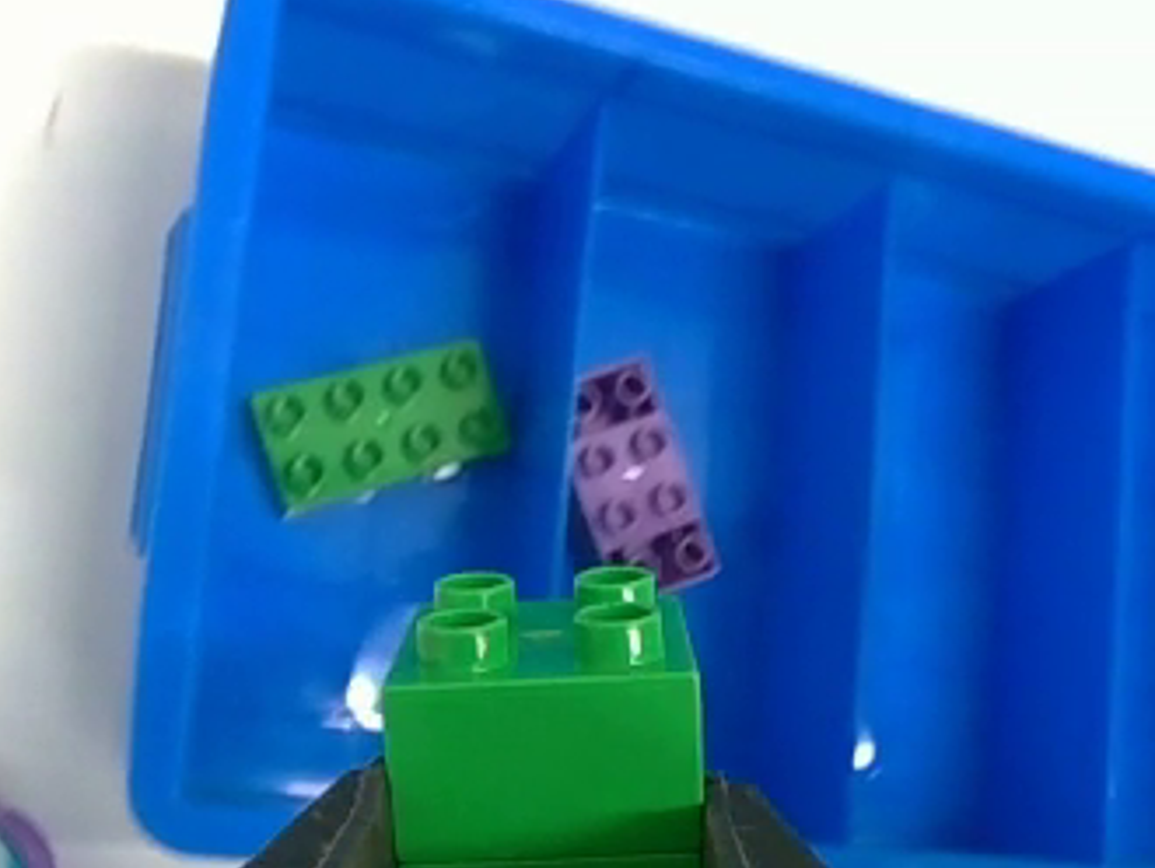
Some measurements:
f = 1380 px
If you set aside whichever of the green lego at (348, 435) and the green brick at (544, 719) is farther from the camera, is the green brick at (544, 719) what remains?
[a] yes
[b] no
=> [a]
In a camera coordinate system whose z axis points into the scene, would the green brick at (544, 719) sit at a higher z than the purple lego at (628, 470)?
[a] yes
[b] no
=> [b]
Would the green lego at (348, 435) mostly fit inside a crop of the image's right half?
[a] yes
[b] no
=> [b]
If some code reports x(the purple lego at (628, 470)) < x(the green lego at (348, 435)) for this photo, which way across the image, right or left, does its x-axis run?
[a] right
[b] left
=> [b]
If y counts upward from the bottom of the image, does max(y of the green lego at (348, 435), y of the green brick at (544, 719)) equal the y of the green lego at (348, 435)?
[a] no
[b] yes
=> [b]
